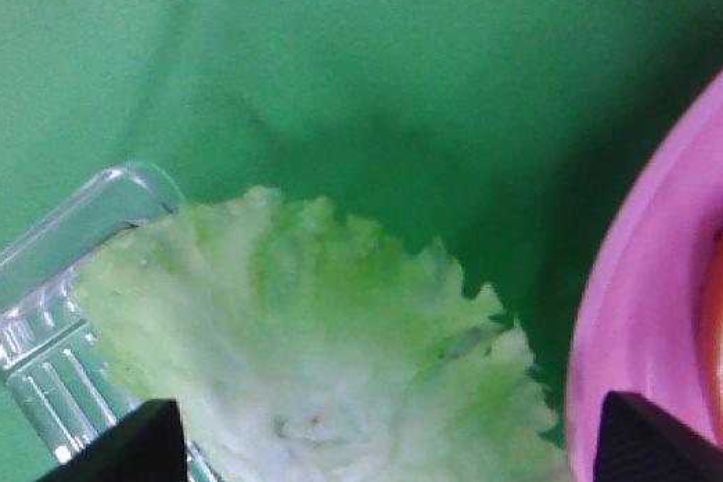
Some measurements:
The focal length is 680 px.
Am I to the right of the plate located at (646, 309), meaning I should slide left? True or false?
False.

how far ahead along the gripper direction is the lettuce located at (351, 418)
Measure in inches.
0.4 in.

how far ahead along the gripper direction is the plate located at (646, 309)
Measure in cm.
2.4 cm.

